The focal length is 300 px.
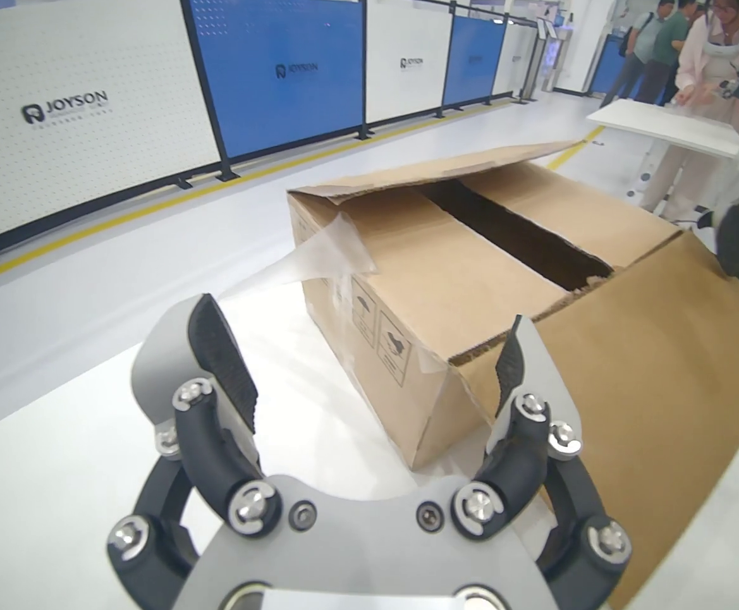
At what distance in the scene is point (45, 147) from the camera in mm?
1404

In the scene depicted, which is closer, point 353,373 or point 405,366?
point 405,366

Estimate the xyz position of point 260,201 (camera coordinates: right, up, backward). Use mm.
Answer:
(-704, 674, -1930)

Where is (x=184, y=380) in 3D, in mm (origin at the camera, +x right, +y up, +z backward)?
(-50, -21, -80)

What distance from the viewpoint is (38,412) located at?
11.22 inches

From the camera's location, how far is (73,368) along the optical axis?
1.013 m

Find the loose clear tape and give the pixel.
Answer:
[328,248]

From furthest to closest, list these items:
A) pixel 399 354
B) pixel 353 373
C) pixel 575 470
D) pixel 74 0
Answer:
pixel 74 0 → pixel 353 373 → pixel 399 354 → pixel 575 470

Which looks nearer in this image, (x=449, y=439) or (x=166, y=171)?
(x=449, y=439)

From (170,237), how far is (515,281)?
1.873 meters

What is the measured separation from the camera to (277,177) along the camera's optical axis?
7.243 ft

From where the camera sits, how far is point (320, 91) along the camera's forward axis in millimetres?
2410

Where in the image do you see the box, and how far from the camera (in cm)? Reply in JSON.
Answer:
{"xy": [461, 274], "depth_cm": 21.3}

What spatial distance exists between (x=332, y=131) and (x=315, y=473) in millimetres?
3010

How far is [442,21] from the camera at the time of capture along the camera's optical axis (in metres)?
2.992

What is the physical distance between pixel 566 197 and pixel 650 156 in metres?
1.400

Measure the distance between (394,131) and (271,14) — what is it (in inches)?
63.15

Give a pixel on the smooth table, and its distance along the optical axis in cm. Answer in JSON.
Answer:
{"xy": [50, 464], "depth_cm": 25.3}

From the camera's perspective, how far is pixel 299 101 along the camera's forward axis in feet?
7.651

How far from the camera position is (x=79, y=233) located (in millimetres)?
1612
